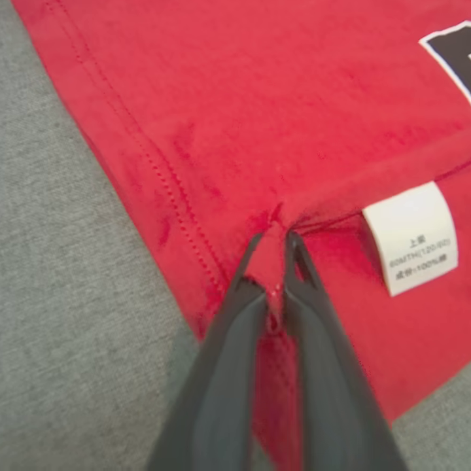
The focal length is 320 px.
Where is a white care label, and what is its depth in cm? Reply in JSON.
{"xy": [410, 218], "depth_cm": 9.9}
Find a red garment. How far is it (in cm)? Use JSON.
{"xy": [267, 112], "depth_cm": 12.2}
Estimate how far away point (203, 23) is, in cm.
13.4
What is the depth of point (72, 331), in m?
0.094
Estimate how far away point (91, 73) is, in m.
0.120
